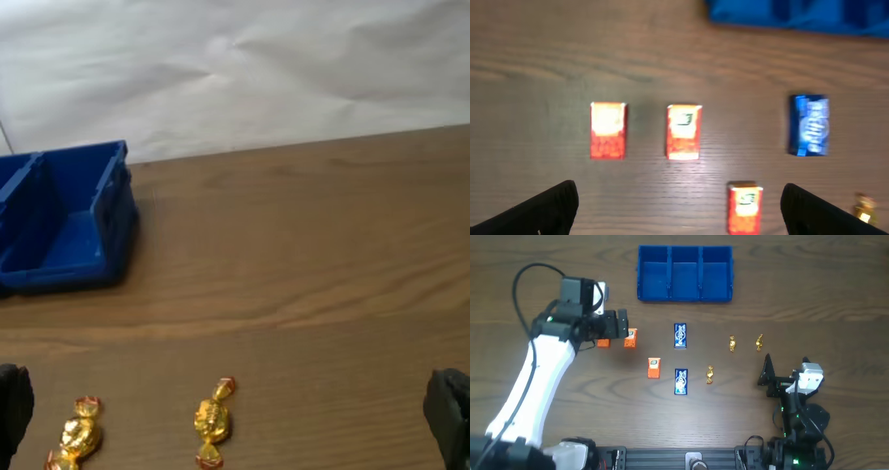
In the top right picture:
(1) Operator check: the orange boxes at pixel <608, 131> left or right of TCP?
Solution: left
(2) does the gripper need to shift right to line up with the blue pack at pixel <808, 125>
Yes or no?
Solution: Yes.
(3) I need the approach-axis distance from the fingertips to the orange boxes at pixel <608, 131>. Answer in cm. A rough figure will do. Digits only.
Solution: 12
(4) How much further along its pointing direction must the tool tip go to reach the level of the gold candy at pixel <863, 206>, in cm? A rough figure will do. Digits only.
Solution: 16
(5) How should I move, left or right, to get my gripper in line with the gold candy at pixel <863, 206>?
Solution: right
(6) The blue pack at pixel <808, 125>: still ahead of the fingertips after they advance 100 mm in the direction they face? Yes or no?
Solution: Yes.
